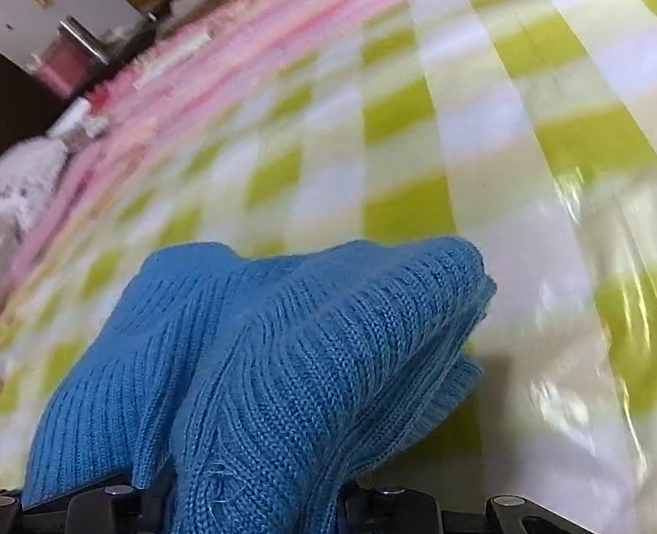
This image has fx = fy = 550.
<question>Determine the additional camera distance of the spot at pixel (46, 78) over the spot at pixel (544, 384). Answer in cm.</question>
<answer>126.0 cm</answer>
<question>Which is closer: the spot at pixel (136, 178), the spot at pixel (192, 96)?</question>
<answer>the spot at pixel (136, 178)</answer>
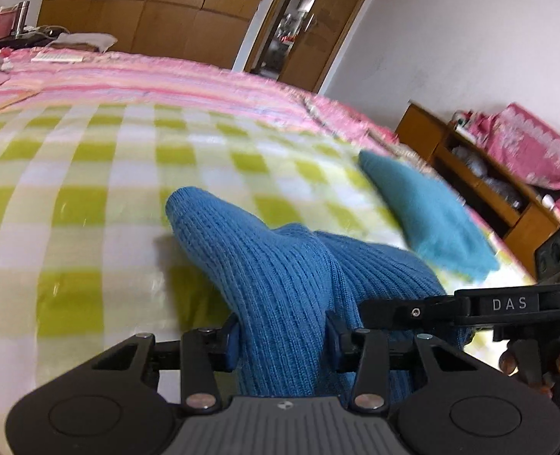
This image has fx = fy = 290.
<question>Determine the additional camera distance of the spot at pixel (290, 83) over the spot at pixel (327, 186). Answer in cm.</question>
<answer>210.3 cm</answer>
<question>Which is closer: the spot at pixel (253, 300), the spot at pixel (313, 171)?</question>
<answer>the spot at pixel (253, 300)</answer>
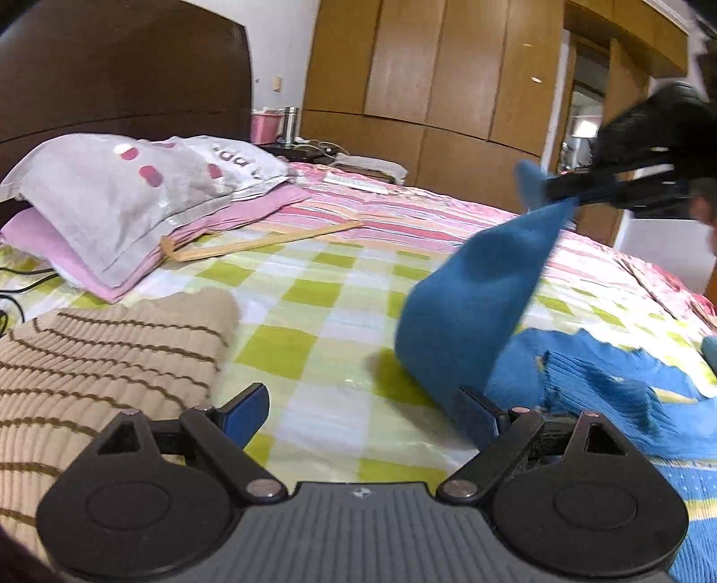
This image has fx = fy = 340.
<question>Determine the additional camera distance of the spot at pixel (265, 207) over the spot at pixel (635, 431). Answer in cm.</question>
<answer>43.9 cm</answer>
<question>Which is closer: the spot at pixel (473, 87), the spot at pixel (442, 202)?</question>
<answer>the spot at pixel (442, 202)</answer>
